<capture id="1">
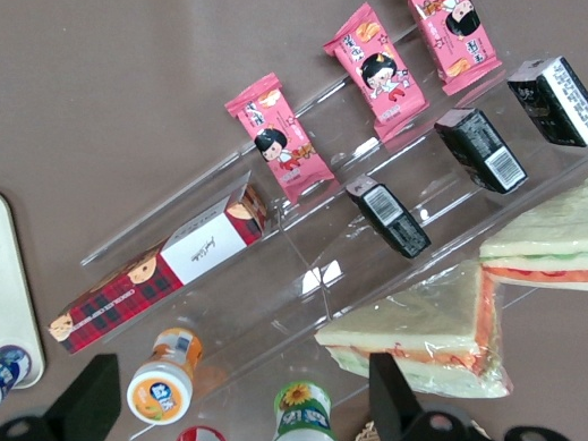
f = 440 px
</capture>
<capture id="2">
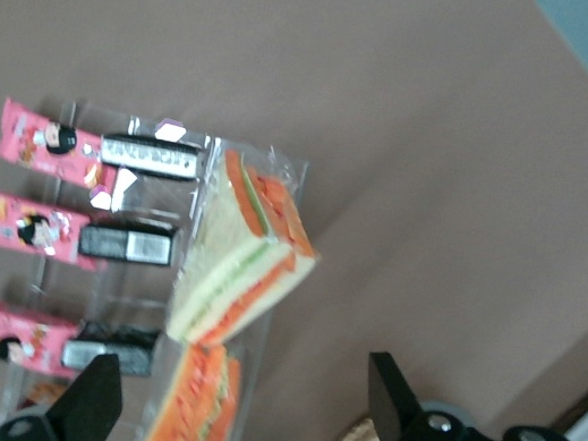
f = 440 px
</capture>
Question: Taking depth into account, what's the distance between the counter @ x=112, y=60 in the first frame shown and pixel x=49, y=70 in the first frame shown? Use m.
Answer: Looks like 0.075 m.

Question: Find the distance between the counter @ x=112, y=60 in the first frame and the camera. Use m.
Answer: 0.474 m, roughly.

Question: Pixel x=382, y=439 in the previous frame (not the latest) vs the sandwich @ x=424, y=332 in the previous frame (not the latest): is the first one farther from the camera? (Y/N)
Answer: N

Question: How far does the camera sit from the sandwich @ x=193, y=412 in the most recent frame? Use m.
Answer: The depth is 0.293 m.

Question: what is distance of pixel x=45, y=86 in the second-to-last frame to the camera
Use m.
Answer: I'd say 0.479 m.

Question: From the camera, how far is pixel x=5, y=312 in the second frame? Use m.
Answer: Somewhere near 0.418 m.

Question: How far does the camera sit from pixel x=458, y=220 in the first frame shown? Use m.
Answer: Roughly 0.520 m from the viewpoint.

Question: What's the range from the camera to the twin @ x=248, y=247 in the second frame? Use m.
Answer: I'd estimate 0.239 m.

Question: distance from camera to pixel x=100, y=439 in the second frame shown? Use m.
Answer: 0.124 m.

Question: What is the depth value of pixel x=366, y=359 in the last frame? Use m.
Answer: Roughly 0.529 m.

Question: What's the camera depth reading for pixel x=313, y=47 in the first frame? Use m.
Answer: 0.473 m.

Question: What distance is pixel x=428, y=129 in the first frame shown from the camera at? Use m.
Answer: Its depth is about 0.482 m.

